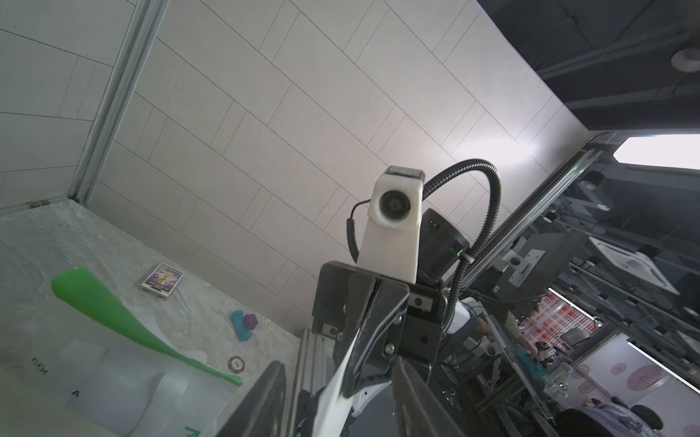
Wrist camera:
distance from the surface at (77, 422) to the surface at (272, 252)?
About 562 millimeters
i need the depth for the surface at (77, 422)
About 164 millimeters
Depth estimate for the surface at (109, 27), please.
About 484 millimeters
In this image, which is closer: the surface at (98, 49) or the surface at (182, 388)?
The surface at (182, 388)
So is the surface at (380, 85) further from the camera than 400 millimeters, would you say?
Yep
